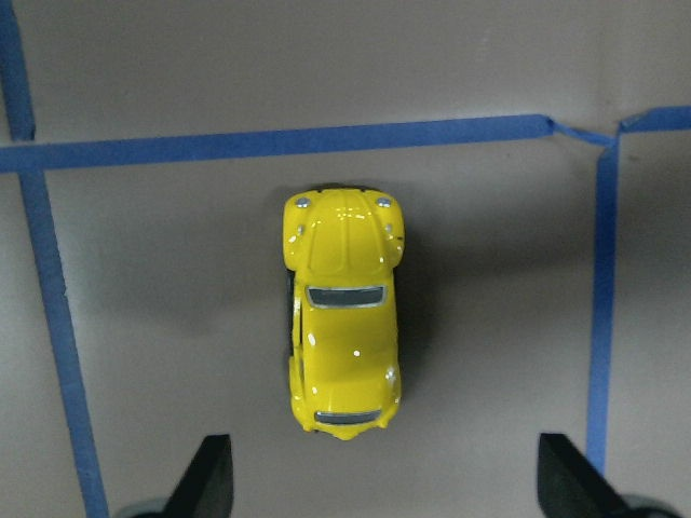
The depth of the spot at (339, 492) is 242 millimeters.
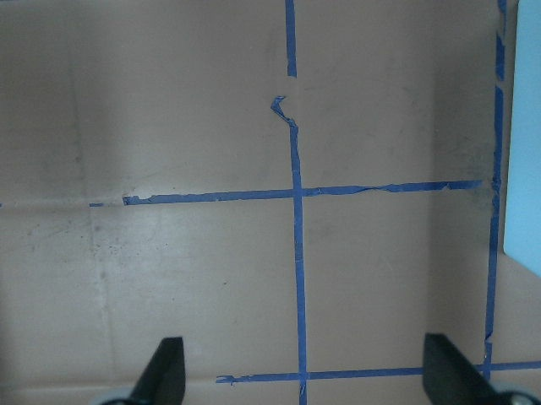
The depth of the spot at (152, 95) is 450 millimeters.
